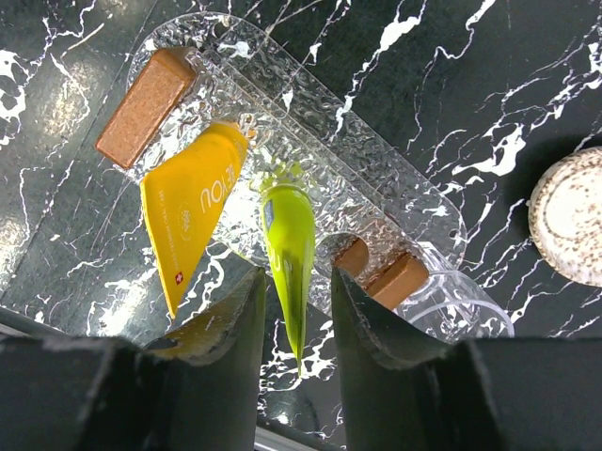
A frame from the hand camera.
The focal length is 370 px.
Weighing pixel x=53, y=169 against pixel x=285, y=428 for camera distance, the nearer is pixel x=53, y=169.
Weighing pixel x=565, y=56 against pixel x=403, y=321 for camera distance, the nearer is pixel x=403, y=321.
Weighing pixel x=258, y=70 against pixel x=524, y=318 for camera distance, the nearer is pixel x=258, y=70.
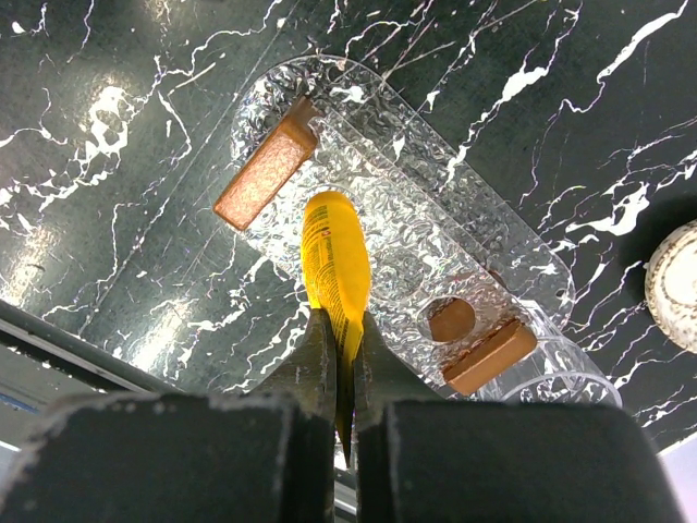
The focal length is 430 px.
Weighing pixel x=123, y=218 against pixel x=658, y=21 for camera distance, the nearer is pixel x=658, y=21.
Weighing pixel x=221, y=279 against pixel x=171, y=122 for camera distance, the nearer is pixel x=171, y=122.
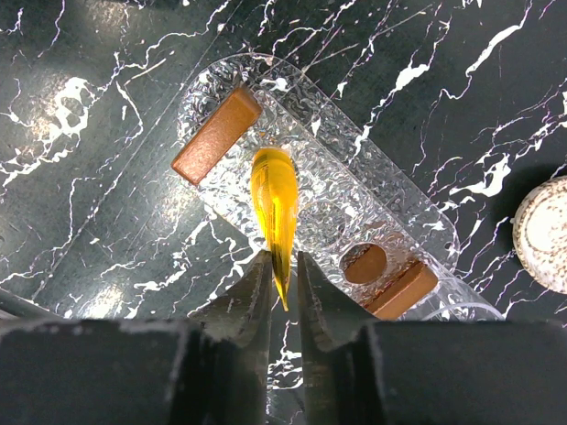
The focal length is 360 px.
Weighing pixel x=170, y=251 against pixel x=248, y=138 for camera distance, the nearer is pixel x=248, y=138.
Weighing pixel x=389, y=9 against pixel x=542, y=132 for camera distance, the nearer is pixel x=389, y=9.
